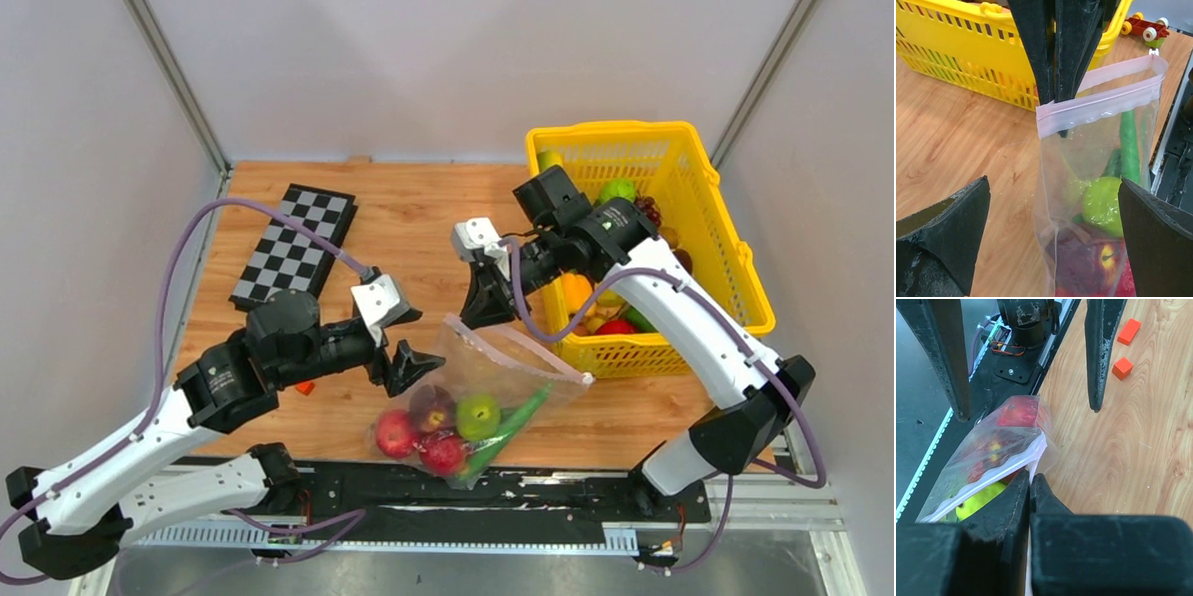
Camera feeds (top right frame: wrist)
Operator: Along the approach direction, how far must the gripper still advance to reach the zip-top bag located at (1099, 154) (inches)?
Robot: About 1.3 in.
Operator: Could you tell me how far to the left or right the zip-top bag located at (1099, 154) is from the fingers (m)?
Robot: 0.030 m right, more or less.
